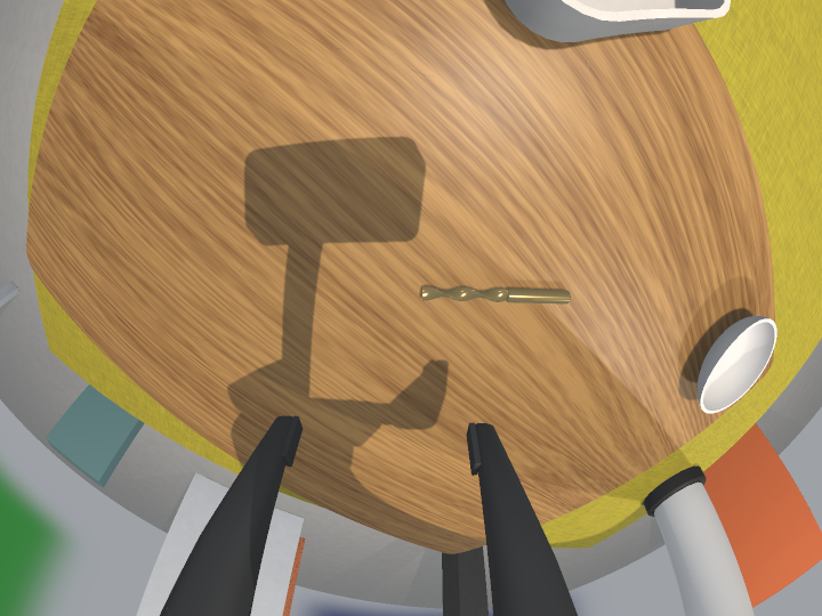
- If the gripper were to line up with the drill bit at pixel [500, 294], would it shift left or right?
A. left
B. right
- B.
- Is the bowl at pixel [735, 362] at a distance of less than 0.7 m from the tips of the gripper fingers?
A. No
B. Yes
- B.
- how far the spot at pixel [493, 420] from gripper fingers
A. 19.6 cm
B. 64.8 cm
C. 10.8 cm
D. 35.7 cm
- C.
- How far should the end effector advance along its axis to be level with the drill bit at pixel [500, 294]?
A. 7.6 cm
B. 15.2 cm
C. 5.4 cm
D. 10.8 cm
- C.
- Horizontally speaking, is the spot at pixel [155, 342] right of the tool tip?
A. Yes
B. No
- B.
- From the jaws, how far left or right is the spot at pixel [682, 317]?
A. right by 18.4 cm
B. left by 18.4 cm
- A.
